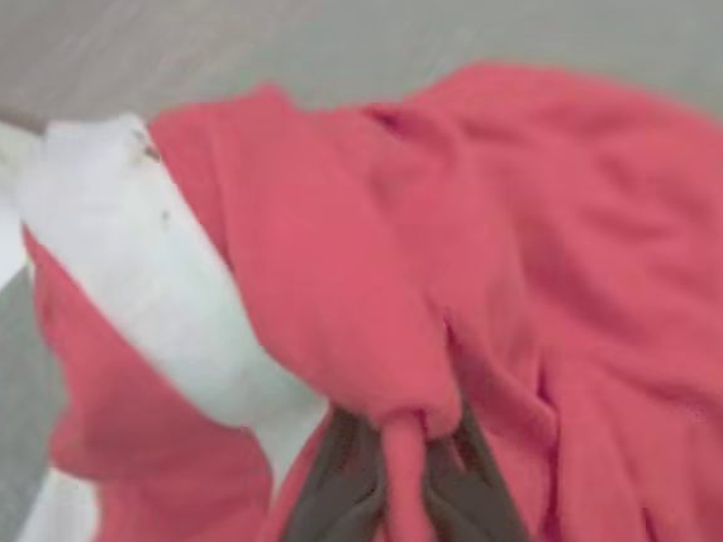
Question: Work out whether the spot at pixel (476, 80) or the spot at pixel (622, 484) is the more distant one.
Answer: spot at pixel (476, 80)

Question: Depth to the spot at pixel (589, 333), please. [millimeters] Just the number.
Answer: 142

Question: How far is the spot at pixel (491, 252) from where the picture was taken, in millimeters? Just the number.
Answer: 134

